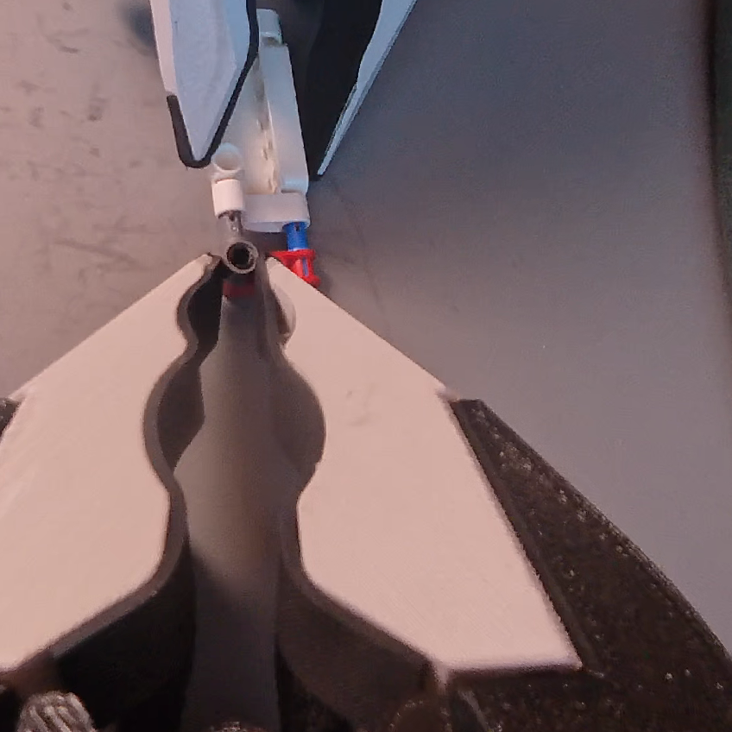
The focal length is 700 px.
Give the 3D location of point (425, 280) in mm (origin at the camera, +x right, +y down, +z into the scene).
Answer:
(13, -22, 174)

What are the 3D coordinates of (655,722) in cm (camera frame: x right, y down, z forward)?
(2.4, 3.0, 6.6)

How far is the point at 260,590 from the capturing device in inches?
5.67

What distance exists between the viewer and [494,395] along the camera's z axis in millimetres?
173

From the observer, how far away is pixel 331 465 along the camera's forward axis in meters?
0.088

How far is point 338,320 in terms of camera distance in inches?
4.56

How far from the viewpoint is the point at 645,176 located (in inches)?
8.04

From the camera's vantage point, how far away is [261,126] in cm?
16.4

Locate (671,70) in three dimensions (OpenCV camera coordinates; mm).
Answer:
(86, -87, 217)

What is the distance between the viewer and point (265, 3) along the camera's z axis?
181mm

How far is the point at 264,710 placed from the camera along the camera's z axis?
0.139m

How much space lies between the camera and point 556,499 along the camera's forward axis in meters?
0.087
